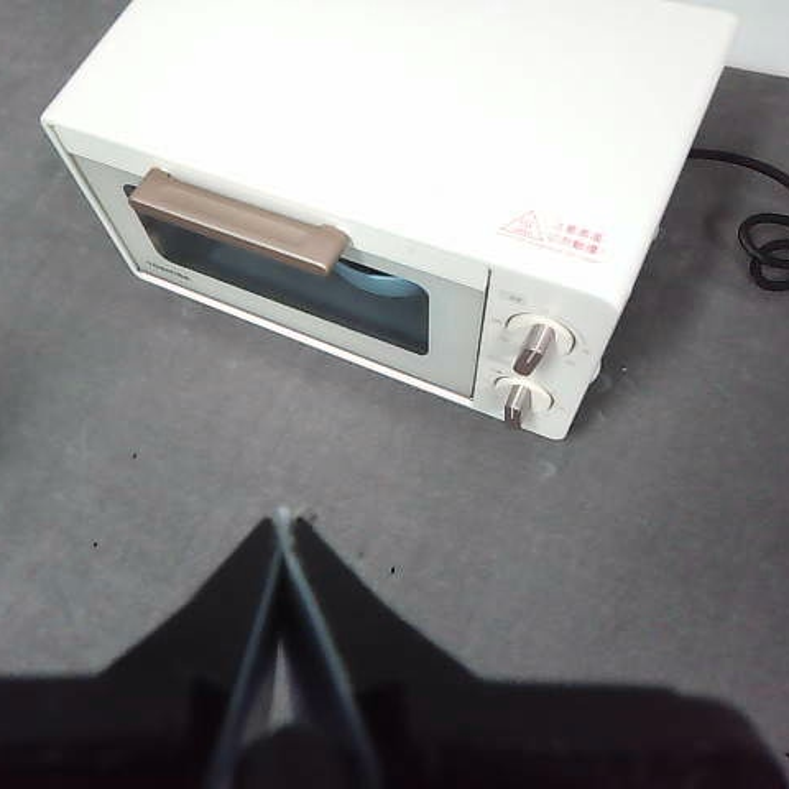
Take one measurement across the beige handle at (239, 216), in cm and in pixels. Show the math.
True size ≈ 2.6 cm
Endpoints: (230, 244), (244, 202)
Apparent size = sqrt((244 - 230)^2 + (244 - 202)^2) = 44 px
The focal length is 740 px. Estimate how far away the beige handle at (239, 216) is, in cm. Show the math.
Distance = focal length * true size / apparent size = 740 * 2.6 / 44 = 43.7 cm
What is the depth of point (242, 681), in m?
0.08
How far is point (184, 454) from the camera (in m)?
0.57
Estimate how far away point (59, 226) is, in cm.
68.1
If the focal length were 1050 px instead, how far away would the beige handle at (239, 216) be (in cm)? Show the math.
Distance = focal length * true size / apparent size = 1050 * 2.6 / 44 = 62.0 cm
